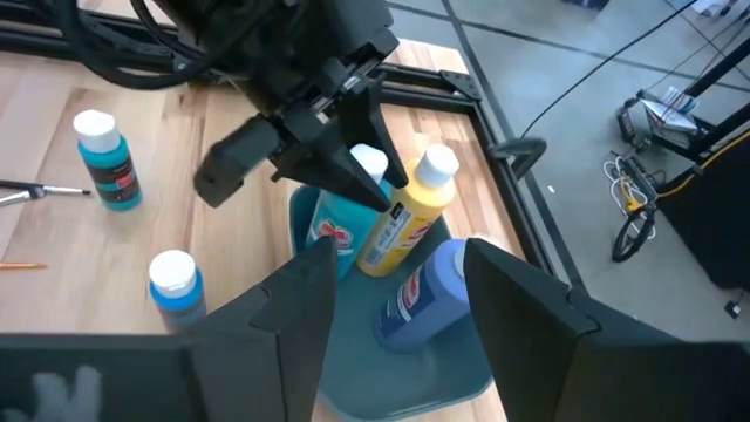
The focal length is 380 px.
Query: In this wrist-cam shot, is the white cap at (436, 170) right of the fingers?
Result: Yes
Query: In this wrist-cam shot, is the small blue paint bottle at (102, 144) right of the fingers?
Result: No
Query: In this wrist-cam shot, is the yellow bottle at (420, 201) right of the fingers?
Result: Yes
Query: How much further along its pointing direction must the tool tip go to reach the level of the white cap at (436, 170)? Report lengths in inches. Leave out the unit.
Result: 6.9
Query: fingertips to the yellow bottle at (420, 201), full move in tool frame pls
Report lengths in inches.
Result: 1.0 to the right; 1.5 down; 7.1 forward
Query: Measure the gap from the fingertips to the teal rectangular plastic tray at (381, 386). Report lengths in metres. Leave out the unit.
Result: 0.266
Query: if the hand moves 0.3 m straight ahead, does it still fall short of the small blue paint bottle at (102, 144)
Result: No
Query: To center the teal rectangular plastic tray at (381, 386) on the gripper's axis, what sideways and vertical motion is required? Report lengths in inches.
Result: 0.1 to the left; 8.2 down
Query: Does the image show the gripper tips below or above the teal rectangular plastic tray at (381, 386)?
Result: Above
